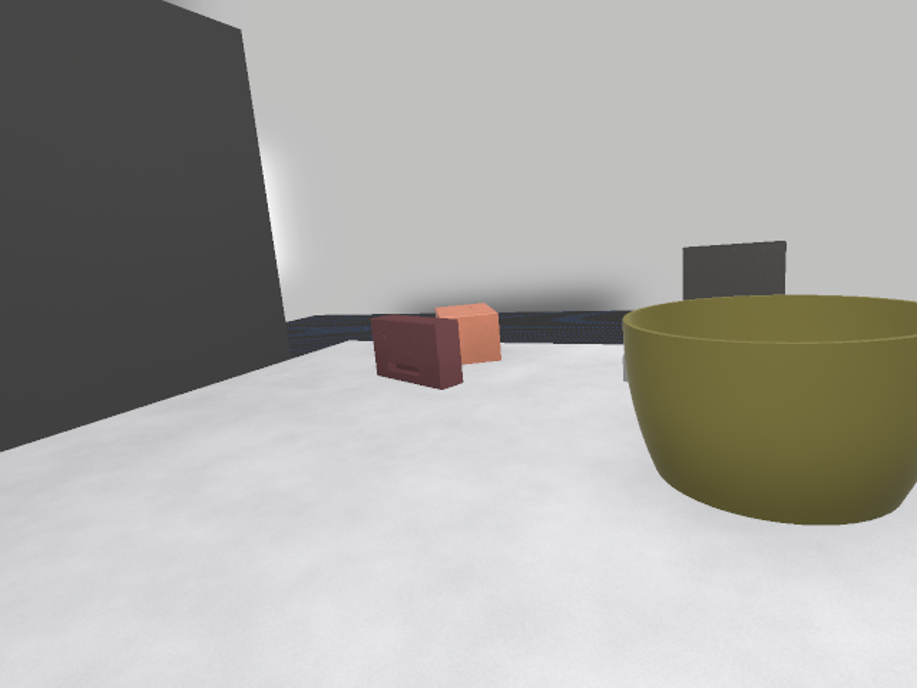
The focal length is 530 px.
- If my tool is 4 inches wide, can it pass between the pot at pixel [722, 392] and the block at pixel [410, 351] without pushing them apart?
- yes
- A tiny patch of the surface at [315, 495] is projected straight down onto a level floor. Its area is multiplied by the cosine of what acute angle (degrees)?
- approximately 0°
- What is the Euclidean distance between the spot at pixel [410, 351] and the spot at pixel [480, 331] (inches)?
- approximately 3 inches
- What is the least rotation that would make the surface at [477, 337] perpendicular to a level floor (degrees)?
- approximately 0°
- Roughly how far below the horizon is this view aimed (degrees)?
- approximately 11°
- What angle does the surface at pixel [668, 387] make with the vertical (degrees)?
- approximately 5°
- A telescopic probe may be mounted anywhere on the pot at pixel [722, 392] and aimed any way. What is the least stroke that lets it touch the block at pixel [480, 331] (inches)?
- approximately 8 inches
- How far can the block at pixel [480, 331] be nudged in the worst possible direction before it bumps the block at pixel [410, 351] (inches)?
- approximately 1 inch
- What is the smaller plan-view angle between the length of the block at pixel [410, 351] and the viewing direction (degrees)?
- approximately 42°
